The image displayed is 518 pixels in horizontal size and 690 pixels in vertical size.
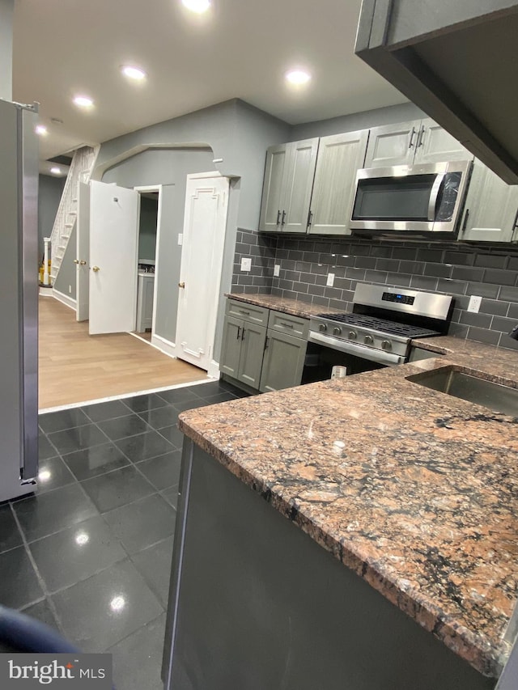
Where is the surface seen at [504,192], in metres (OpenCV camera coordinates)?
(1.42, -0.88, 2.06)

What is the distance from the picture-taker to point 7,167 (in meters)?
1.43

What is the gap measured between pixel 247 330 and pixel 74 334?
271cm

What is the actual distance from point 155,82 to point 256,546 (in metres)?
3.67

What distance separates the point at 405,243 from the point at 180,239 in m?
2.50

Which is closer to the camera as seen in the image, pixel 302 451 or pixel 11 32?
pixel 302 451

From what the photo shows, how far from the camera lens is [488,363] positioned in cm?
185

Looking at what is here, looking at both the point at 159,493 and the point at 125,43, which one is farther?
the point at 125,43

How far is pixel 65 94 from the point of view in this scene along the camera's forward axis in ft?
12.0

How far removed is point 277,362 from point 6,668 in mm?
2681

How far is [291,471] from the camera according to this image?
0.67 m

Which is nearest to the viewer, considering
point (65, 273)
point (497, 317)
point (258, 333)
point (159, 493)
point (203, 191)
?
point (159, 493)

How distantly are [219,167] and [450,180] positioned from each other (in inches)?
80.0

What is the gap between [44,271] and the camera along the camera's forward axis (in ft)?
24.5

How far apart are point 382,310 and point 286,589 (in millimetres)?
2556

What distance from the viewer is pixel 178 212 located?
4180mm

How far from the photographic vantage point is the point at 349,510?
0.57 m

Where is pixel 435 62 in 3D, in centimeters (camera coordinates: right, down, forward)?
(23, -36, 46)

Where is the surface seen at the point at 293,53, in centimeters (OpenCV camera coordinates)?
(23, -195, 239)

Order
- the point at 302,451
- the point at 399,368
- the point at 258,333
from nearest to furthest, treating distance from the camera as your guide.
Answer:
the point at 302,451
the point at 399,368
the point at 258,333

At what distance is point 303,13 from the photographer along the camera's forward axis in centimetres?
200

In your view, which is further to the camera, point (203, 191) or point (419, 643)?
point (203, 191)

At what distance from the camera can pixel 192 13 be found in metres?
2.11
